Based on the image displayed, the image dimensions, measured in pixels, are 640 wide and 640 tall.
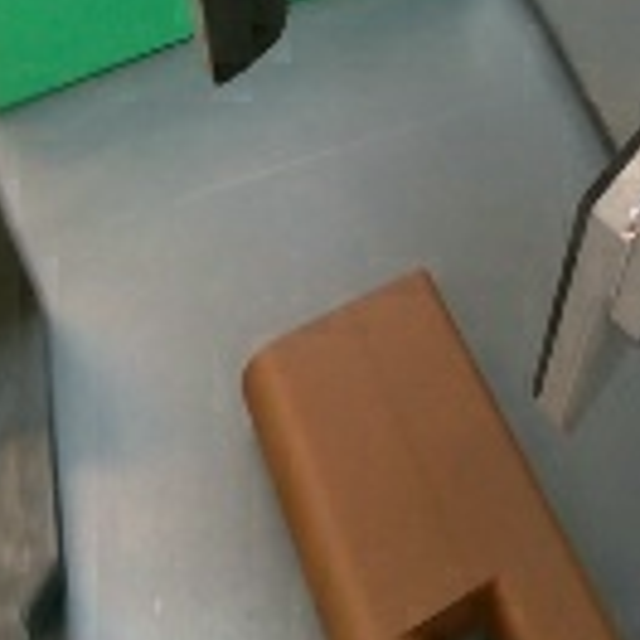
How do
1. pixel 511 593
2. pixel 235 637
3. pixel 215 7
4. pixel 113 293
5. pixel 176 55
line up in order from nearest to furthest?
pixel 215 7 → pixel 511 593 → pixel 235 637 → pixel 113 293 → pixel 176 55

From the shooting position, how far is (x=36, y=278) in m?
0.272

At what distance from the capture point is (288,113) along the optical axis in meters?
0.304

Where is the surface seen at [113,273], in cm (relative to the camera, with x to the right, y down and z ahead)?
(-7.2, -1.2, 27.1)

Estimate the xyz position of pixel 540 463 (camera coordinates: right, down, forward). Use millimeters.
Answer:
(66, 32, 224)

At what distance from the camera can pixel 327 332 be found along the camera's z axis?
0.730 feet

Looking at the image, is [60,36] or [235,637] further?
[60,36]

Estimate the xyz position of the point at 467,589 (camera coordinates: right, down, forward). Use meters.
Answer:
(0.036, 0.050, 0.184)

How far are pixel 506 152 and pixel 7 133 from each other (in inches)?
7.79

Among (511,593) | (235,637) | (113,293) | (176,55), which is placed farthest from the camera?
(176,55)

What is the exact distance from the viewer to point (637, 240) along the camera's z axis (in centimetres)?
10.7

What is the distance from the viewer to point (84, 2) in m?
0.302

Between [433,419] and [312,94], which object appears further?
[312,94]

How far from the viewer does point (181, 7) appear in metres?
0.319

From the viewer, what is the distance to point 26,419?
235 mm

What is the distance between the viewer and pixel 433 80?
308mm

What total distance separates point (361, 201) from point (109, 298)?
93 millimetres

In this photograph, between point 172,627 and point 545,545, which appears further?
point 172,627

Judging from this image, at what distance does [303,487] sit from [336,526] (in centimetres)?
1.3

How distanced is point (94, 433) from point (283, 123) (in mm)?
119

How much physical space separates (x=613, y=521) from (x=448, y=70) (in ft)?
0.520

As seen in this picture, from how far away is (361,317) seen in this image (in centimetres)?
22.4

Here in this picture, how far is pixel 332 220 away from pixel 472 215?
0.051 metres
